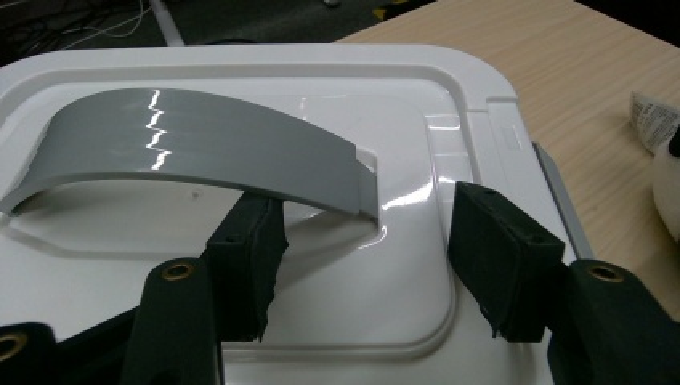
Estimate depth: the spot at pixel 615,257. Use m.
0.24

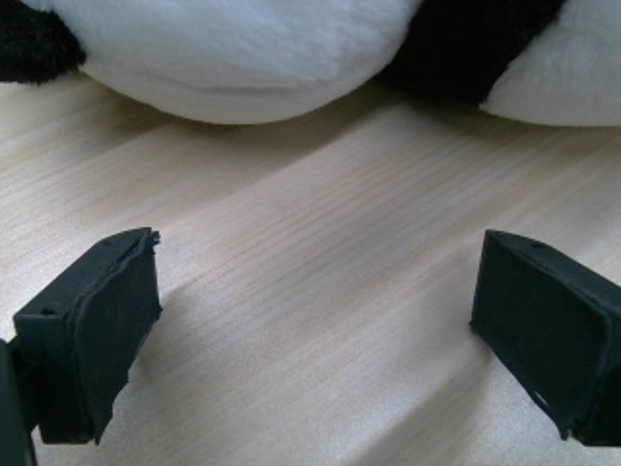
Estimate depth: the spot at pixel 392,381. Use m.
0.10

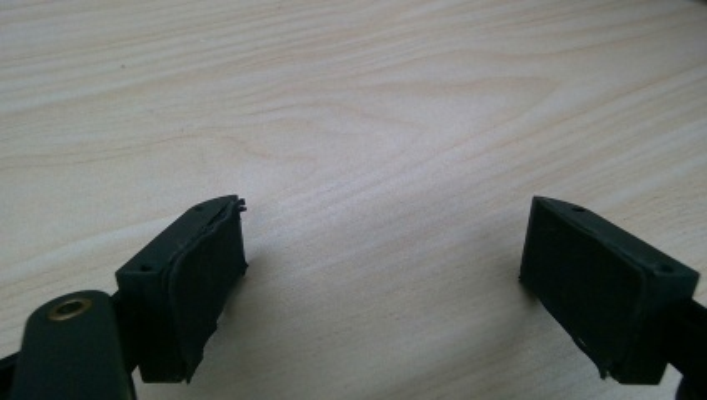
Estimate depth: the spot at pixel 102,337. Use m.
0.05

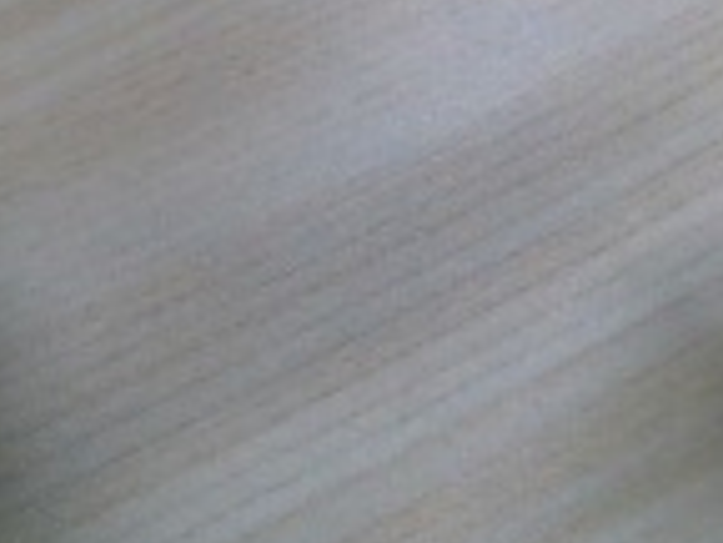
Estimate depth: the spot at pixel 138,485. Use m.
0.10

